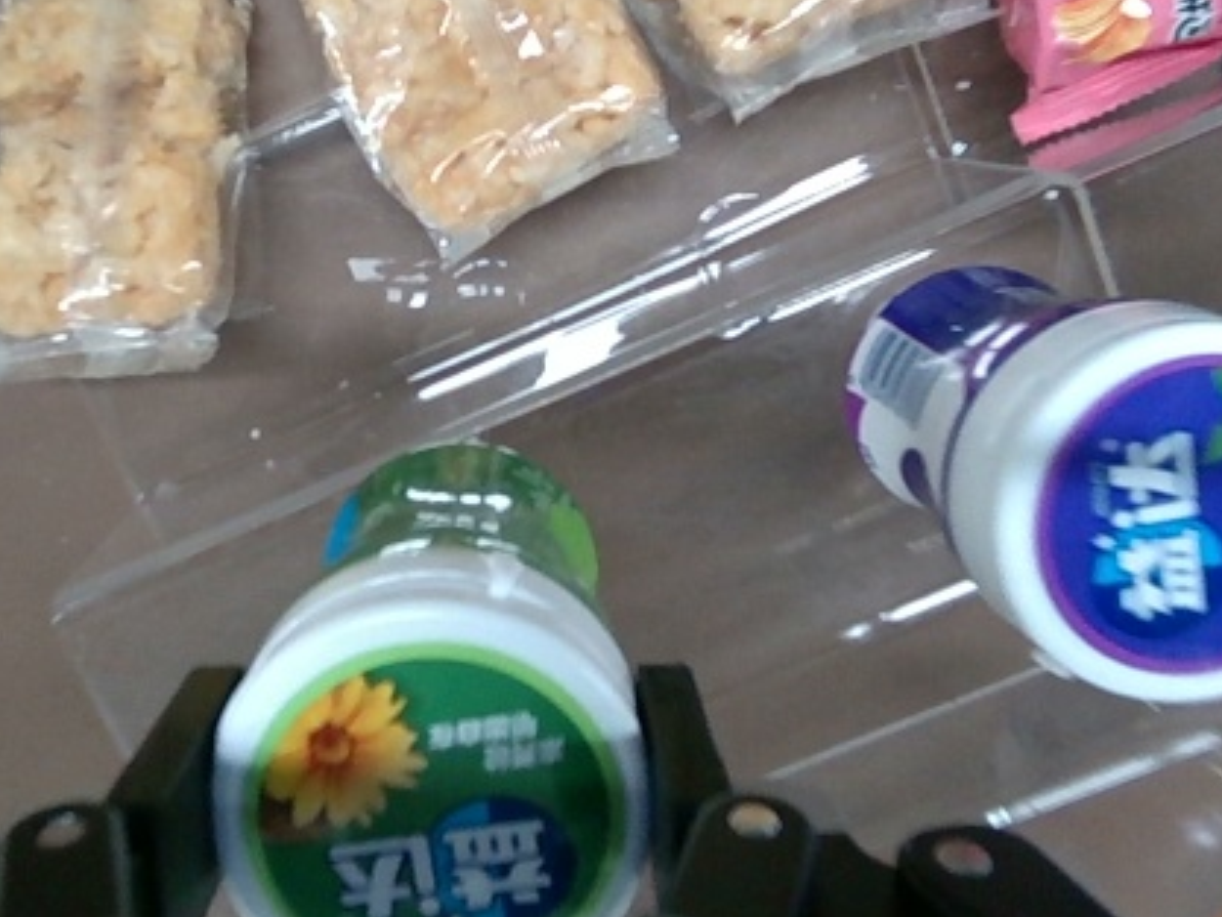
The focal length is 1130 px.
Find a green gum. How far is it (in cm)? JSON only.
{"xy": [432, 789], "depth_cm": 13.4}
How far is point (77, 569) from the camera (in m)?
0.334
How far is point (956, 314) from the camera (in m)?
0.200
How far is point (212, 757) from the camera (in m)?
0.130
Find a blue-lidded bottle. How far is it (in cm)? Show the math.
Pixel: (1179, 496)
Edges: (1065, 676), (1158, 304)
Apparent span = √((1158 - 1065)² + (676 - 304)²) = 383 px
Real span ≈ 5.3 cm
Depth = focal length · real span / apparent span = 1130 · 5.3 / 383 = 15.6 cm
